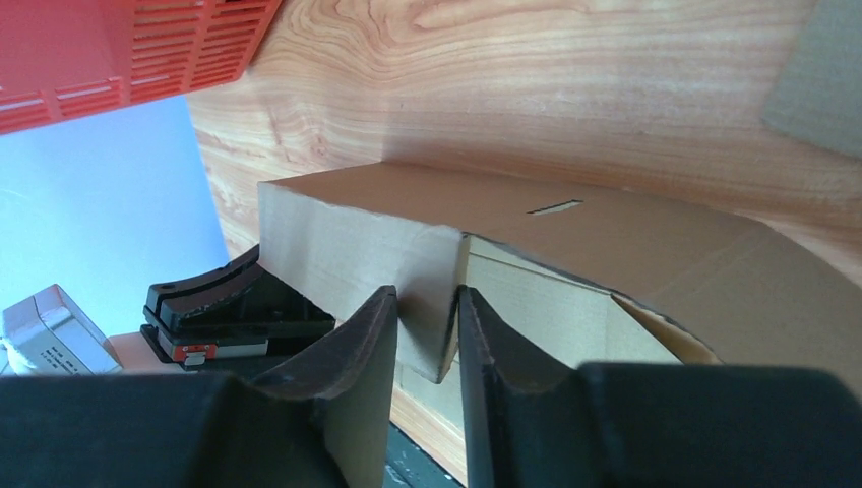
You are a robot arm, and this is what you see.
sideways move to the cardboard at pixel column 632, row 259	6.0 cm to the right.
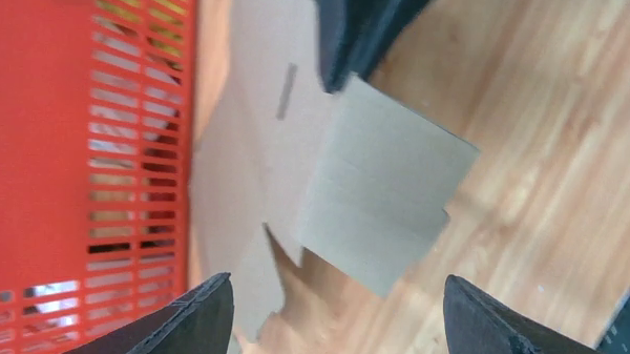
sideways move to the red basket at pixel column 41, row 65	23.7 cm to the left.
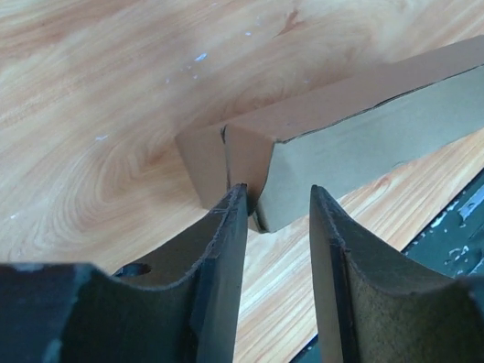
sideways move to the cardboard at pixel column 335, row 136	2.5 cm to the right.
